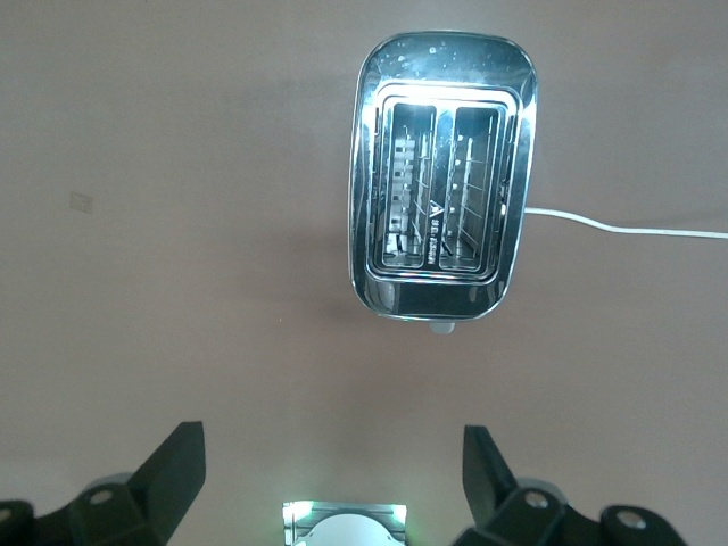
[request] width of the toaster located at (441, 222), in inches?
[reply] Roughly 6.1 in
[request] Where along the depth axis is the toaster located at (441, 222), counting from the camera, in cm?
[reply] Roughly 39.1 cm
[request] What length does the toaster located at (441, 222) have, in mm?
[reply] Roughly 246 mm
